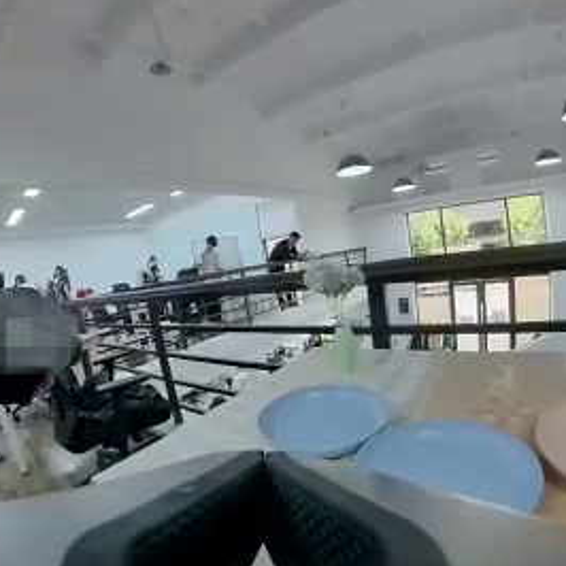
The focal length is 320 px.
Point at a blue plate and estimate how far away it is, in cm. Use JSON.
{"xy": [326, 420], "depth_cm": 59.8}
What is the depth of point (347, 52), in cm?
328.2
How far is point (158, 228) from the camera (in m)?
5.12
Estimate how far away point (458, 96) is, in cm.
381.4
